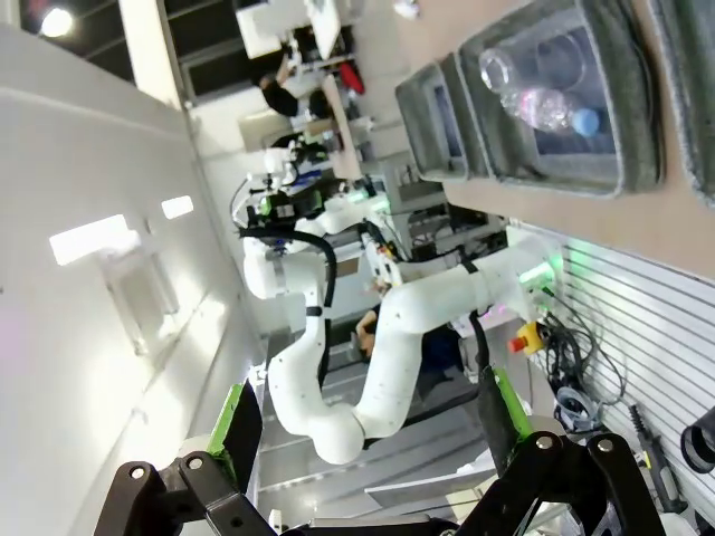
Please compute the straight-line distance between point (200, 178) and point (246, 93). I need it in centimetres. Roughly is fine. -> Roughly 155 cm in a straight line.
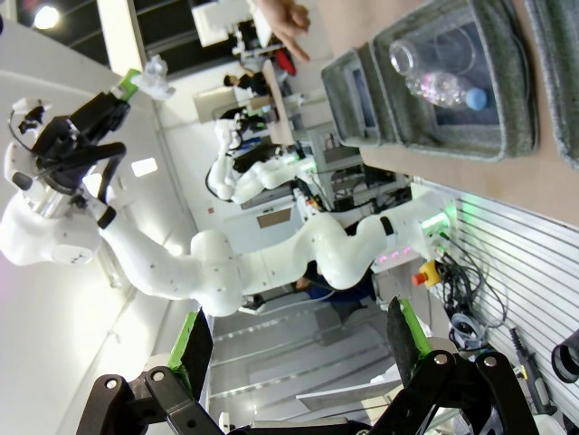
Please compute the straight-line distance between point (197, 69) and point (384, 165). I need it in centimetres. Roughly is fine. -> Roughly 607 cm in a straight line.
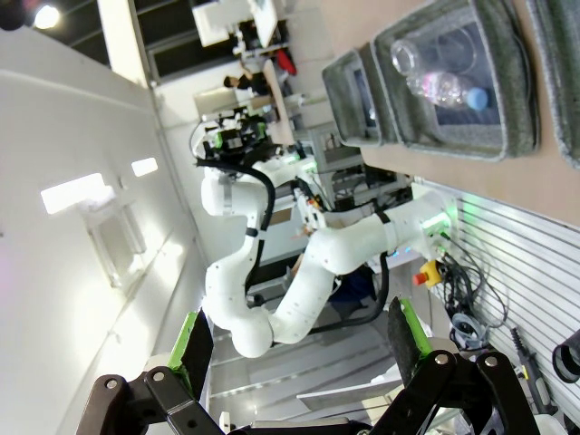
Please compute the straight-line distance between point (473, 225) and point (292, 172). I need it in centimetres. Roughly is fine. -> Roughly 186 cm in a straight line.
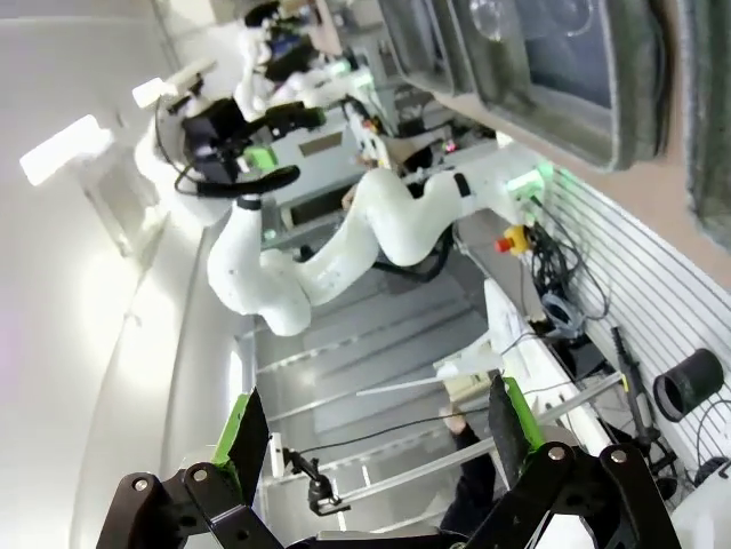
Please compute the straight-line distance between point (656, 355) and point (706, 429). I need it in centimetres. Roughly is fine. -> Roughly 18 cm in a straight line.
